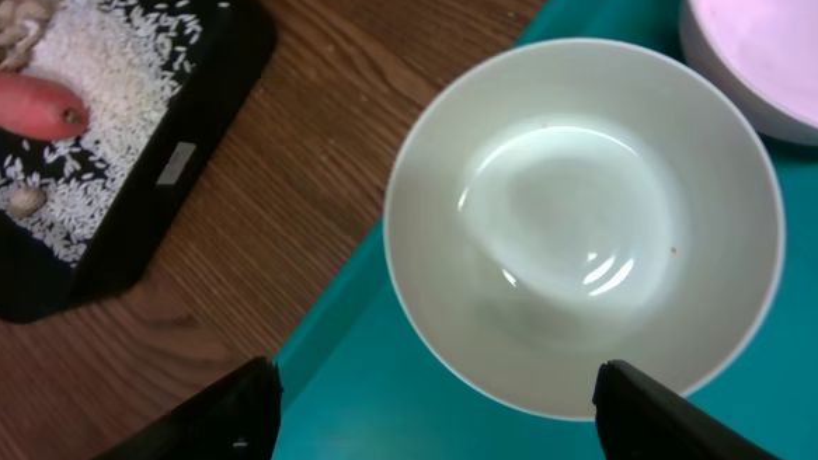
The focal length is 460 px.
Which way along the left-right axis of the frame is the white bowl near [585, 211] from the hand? Right.
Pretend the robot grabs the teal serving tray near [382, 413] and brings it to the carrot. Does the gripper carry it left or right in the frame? Left.
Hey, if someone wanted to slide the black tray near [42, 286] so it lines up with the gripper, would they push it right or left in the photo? Right.
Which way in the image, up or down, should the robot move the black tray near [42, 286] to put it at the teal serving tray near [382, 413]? Down.
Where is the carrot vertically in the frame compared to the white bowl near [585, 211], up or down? Up.
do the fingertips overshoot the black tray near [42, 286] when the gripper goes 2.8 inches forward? No.
